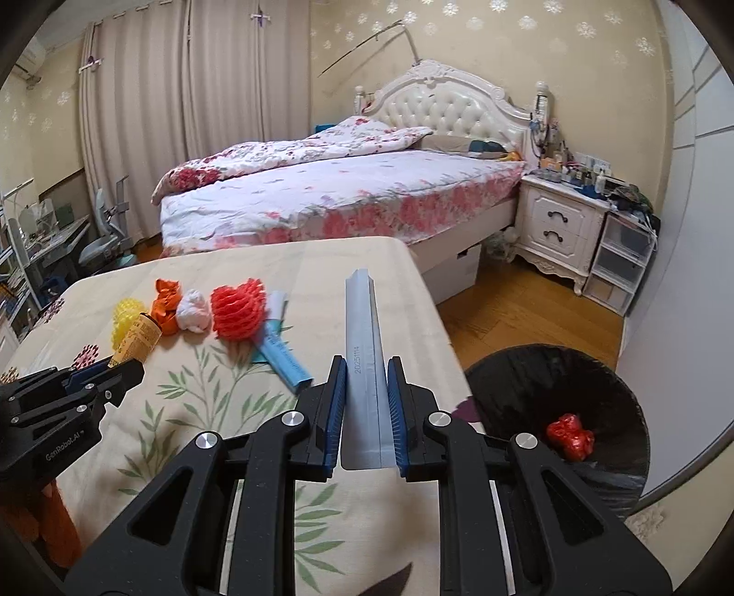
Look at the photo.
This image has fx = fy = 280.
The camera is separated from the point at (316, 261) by 38 cm.
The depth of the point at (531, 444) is 6 cm.
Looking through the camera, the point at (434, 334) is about 25 cm away.
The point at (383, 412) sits 11 cm from the camera.
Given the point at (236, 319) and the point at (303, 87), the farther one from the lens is the point at (303, 87).
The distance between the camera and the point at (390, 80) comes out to 207 cm.
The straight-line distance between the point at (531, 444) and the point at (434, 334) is 19 cm.
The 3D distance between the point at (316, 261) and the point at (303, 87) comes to 314 cm.
